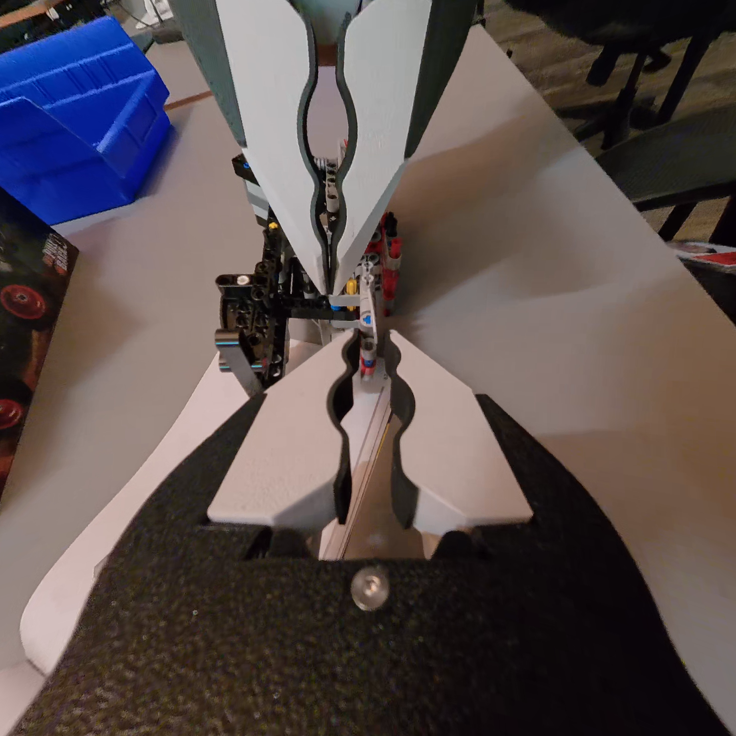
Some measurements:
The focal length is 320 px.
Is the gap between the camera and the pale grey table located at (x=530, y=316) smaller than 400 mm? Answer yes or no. Yes.
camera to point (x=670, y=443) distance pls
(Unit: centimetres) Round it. The z-distance from the camera to point (x=670, y=443) is 14 cm.
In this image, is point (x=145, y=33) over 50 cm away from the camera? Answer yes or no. Yes.
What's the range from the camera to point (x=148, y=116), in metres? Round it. Measured from the camera, point (x=148, y=116) is 0.39 m away.
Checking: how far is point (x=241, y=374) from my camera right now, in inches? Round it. The distance between the lens and point (x=241, y=374) is 5 in.
